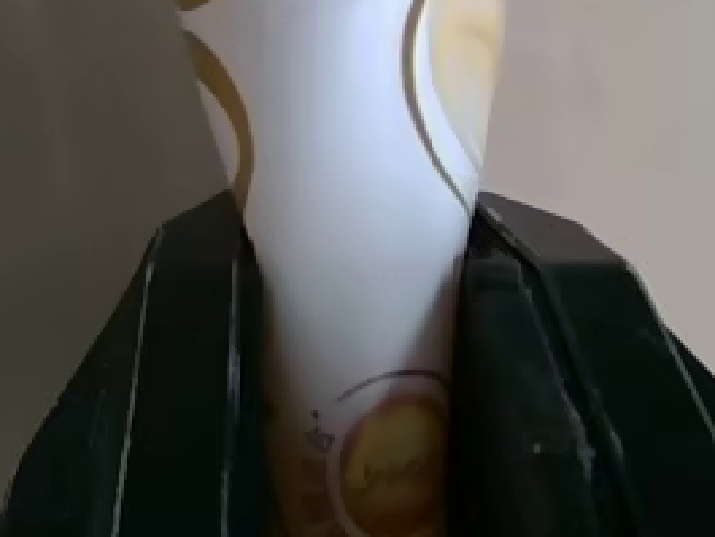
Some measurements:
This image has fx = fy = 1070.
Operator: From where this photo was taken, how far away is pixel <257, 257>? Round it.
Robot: The picture puts pixel <257, 257> at a depth of 3 in.
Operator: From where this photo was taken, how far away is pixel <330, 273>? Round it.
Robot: Pixel <330, 273> has a depth from the camera of 3 in.
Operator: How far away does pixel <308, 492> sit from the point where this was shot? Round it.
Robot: Looking through the camera, pixel <308, 492> is about 3 in away.
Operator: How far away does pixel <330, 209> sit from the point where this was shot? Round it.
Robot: The distance between the lens and pixel <330, 209> is 3 in.
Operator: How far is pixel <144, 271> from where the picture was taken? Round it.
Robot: From where the picture was taken, pixel <144, 271> is about 3 in away.
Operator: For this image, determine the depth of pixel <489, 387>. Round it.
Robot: Pixel <489, 387> has a depth from the camera of 3 in.
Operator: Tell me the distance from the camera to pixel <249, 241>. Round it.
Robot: The picture puts pixel <249, 241> at a depth of 3 in.
